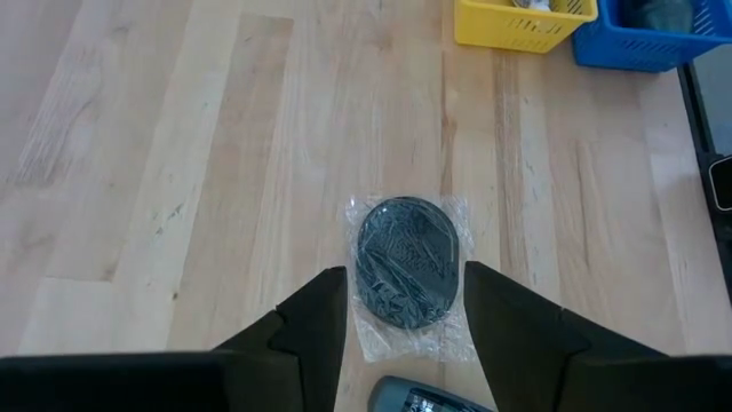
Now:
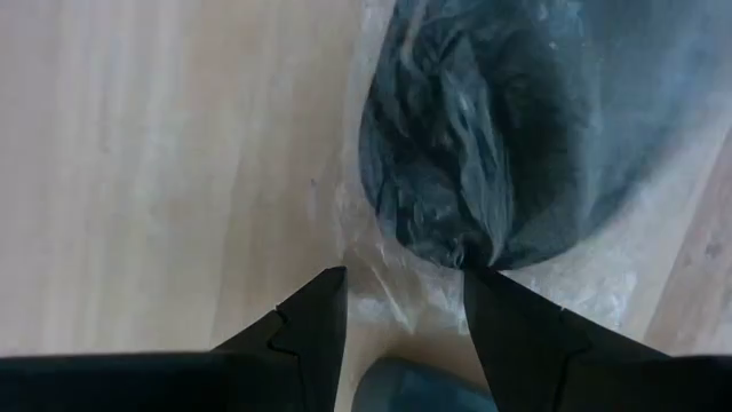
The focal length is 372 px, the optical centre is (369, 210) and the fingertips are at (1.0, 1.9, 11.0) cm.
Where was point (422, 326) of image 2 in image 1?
[402, 360]
